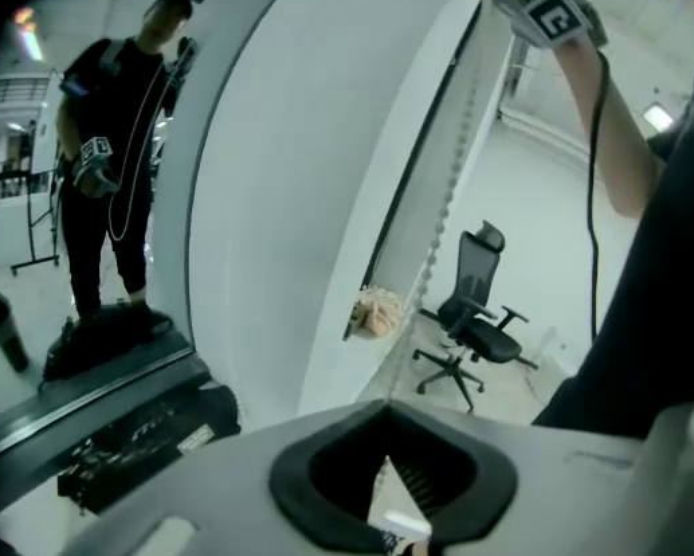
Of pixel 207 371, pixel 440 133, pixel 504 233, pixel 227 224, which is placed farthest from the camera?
pixel 504 233

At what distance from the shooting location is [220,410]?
28.1 centimetres

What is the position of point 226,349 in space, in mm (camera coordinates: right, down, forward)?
(-225, 126, 334)

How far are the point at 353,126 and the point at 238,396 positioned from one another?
0.482m

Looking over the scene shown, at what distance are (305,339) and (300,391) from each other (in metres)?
0.090

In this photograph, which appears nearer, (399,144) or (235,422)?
(399,144)

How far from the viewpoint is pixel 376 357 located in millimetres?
709

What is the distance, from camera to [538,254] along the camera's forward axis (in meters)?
1.549

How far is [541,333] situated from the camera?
1579 mm

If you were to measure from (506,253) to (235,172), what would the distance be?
232.3 centimetres

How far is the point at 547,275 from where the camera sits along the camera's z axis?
1.518 m

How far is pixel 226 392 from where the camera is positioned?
332mm

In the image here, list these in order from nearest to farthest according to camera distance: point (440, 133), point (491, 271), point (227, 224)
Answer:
point (227, 224), point (440, 133), point (491, 271)

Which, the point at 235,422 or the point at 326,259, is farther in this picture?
the point at 235,422

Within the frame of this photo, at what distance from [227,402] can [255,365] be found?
4.59 inches

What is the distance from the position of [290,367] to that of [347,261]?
0.163 metres

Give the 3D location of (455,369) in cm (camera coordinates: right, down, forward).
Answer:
(80.2, 68.0, 127.1)

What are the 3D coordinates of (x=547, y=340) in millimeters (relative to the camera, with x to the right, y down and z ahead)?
(2218, 649, 1546)

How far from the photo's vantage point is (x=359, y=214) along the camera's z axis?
190mm

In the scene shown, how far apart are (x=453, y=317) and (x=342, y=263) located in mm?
1145

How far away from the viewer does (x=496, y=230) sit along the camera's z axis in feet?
3.693

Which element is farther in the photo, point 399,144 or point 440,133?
point 440,133

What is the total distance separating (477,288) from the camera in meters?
1.154
